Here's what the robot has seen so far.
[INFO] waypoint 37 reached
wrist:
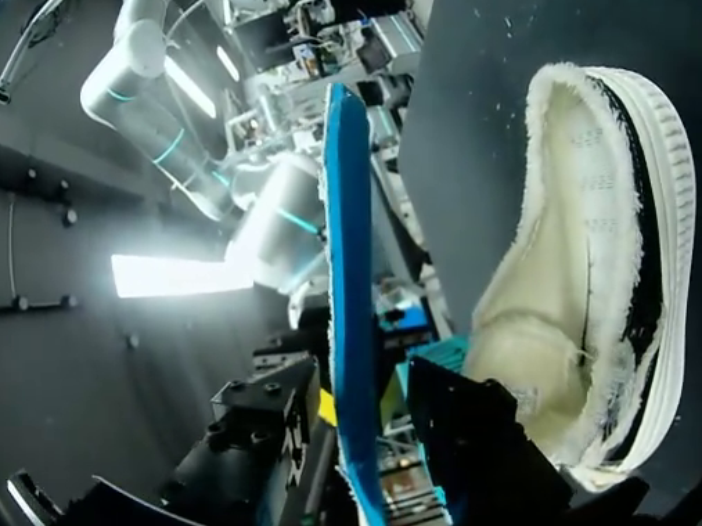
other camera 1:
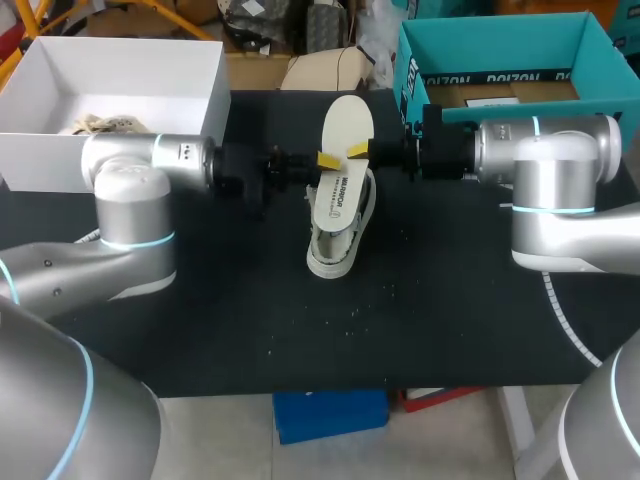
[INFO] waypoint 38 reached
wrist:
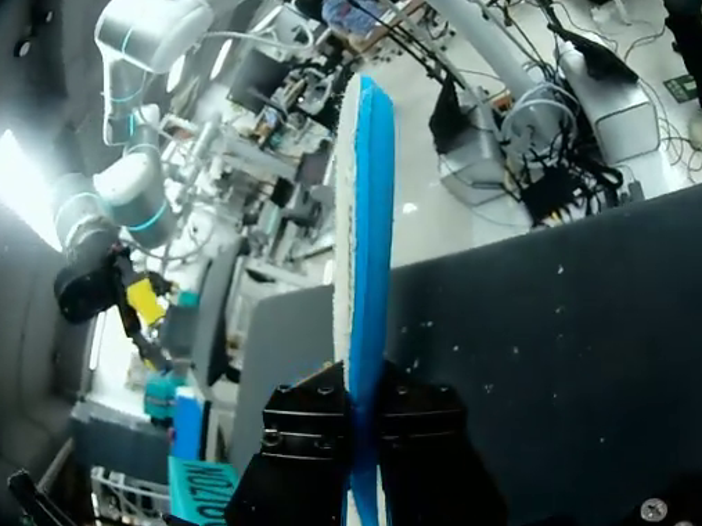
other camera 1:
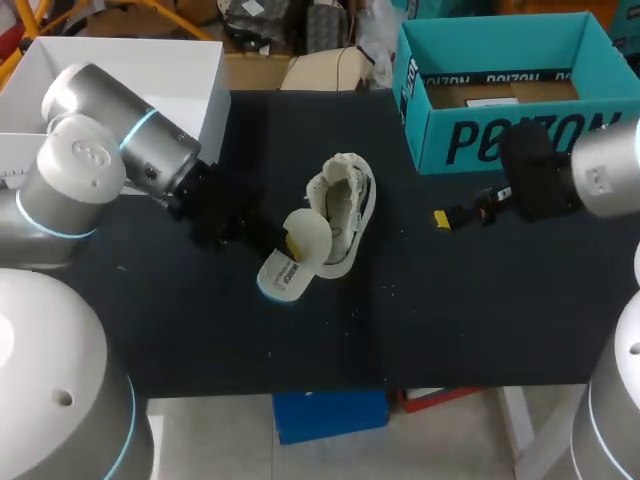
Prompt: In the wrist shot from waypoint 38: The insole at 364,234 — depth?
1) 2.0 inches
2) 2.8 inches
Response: 2

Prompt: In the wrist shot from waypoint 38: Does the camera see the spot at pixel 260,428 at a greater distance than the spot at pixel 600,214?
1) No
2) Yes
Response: 2

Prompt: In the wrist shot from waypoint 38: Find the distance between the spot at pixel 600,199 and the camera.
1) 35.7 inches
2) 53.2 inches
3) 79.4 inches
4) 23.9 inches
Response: 4

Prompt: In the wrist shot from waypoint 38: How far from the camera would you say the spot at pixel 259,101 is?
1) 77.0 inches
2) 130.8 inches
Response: 1

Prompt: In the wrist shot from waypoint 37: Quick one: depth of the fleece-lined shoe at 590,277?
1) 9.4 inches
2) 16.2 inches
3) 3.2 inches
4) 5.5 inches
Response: 4

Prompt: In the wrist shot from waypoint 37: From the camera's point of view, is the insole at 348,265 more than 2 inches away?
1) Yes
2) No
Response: 1

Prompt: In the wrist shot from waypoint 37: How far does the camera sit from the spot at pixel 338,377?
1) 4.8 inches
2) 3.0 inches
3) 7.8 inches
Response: 2

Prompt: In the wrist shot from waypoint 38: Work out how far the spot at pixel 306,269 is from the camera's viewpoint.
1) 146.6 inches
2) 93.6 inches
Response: 2

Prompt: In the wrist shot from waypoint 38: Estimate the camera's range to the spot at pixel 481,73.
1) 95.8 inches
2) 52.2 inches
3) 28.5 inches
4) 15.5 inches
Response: 2

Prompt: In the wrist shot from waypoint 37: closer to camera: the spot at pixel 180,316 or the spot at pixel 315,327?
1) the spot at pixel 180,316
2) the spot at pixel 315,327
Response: 2

